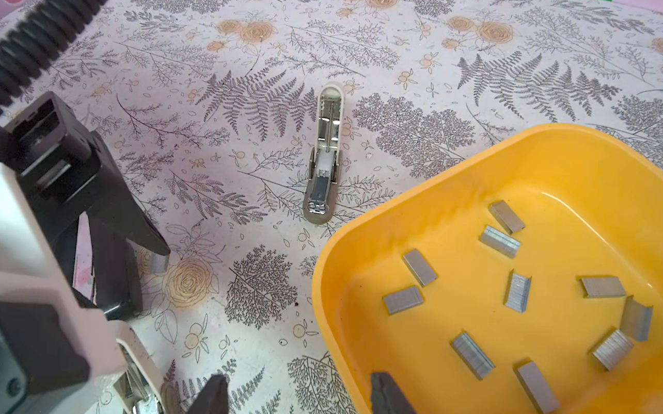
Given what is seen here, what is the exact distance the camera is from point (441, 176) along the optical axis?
0.246 m

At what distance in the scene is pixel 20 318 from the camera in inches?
3.66

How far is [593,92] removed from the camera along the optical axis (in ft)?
1.249

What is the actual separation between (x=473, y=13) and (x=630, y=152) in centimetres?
27.2

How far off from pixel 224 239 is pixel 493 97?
0.305 meters

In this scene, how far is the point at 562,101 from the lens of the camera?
374 millimetres

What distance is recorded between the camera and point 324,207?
299 millimetres

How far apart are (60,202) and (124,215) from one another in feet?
0.100

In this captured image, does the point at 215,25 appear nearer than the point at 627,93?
No

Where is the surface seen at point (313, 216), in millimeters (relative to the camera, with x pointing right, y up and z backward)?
(-18, -7, -300)

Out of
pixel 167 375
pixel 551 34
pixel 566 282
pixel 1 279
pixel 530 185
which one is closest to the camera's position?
pixel 1 279

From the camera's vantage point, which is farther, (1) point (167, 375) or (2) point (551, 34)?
(2) point (551, 34)

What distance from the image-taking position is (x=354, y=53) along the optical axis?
0.415 metres

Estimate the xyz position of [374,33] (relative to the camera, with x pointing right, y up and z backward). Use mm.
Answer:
(50, 203, -433)

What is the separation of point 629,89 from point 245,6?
455 millimetres

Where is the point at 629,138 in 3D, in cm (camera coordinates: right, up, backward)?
(27.6, 6.1, -35.0)

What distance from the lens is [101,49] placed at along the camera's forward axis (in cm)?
42.6

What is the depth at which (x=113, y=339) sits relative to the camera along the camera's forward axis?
0.399 ft

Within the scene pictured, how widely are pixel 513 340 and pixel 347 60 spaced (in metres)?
0.312

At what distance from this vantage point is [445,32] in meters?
0.430

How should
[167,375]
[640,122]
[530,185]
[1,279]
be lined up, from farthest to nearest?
[640,122] → [530,185] → [167,375] → [1,279]

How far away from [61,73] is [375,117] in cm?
39.5

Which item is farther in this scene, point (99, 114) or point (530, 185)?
point (99, 114)
